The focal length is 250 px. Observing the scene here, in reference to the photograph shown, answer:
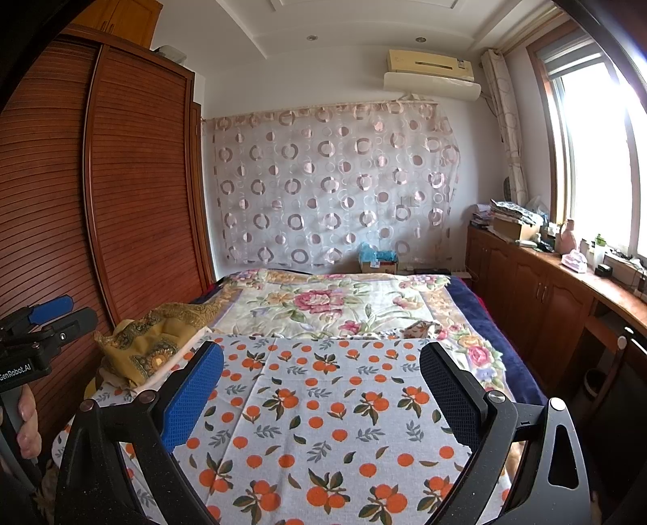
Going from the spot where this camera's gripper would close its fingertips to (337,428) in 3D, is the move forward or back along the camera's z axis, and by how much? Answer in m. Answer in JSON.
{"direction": "forward", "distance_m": 0.177}

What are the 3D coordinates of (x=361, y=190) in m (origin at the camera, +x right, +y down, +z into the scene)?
(0.326, -0.706, 2.002)

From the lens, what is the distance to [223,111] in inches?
73.04

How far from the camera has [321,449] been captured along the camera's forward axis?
0.273m

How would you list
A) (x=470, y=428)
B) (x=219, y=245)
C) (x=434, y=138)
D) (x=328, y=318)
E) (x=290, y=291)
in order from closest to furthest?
(x=470, y=428), (x=328, y=318), (x=290, y=291), (x=434, y=138), (x=219, y=245)

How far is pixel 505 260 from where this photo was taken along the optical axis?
1.410 metres

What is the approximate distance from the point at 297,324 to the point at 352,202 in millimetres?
1332

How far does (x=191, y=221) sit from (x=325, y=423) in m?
1.291

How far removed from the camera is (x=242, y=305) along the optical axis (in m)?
1.213

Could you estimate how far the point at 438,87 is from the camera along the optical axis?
147.6 cm

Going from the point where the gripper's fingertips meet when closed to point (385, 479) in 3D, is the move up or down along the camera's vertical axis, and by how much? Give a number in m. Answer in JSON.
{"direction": "down", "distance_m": 0.209}

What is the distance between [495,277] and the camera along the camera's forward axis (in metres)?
1.553

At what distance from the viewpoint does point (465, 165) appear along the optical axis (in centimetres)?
179.4

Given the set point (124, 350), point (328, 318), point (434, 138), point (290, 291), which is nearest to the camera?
point (124, 350)

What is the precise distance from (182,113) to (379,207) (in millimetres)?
1643

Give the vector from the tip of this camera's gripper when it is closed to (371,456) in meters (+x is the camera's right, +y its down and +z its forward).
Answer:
(0.061, 0.195, 0.127)

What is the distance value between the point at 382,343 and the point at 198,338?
1.299ft

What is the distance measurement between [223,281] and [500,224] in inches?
76.87

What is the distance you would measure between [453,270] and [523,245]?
2.880 ft

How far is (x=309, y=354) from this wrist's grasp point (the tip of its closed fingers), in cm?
35.8

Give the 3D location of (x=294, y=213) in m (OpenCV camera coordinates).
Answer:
(-0.238, -0.540, 2.127)

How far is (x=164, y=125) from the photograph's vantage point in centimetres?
89.9

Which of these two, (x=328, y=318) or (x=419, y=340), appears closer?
(x=419, y=340)

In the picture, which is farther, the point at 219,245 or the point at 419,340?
the point at 219,245

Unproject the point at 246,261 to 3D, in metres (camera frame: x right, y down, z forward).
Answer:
(-0.716, -0.134, 2.328)

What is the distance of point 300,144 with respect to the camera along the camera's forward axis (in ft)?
6.274

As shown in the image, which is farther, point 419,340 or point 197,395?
point 419,340
